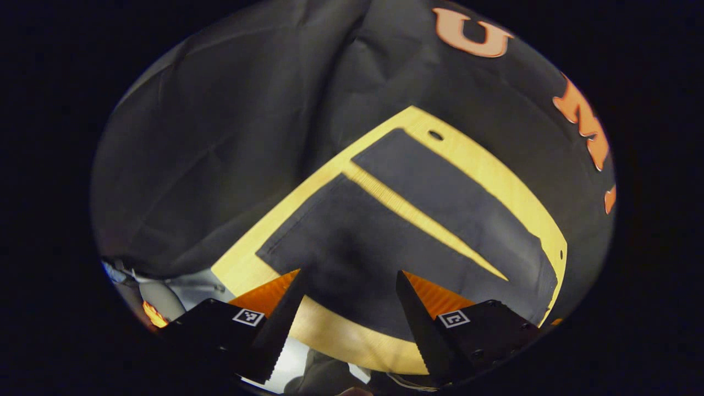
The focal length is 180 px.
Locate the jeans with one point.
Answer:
(407, 231)

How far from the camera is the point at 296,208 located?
0.289 meters

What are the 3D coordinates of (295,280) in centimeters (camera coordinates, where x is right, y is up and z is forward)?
(-4.5, -7.1, 12.5)

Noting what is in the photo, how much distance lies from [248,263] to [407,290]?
0.243 meters

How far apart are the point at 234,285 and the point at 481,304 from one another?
1.030ft

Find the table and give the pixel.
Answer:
[495, 170]

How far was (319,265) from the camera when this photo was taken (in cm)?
25.0

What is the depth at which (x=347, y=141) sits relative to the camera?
35.03 inches

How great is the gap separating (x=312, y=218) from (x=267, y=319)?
224 millimetres

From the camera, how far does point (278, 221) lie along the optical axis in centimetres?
27.3

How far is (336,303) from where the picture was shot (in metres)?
0.223

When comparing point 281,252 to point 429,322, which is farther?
point 281,252

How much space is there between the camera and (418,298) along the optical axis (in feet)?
0.313

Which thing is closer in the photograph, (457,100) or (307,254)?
(307,254)

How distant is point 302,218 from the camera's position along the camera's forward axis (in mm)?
283

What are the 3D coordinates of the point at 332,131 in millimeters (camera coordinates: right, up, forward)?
(-97, 409, 813)

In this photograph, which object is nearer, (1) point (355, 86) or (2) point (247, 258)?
(2) point (247, 258)

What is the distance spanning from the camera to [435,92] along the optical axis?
1.704 ft

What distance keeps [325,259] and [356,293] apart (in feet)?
0.253
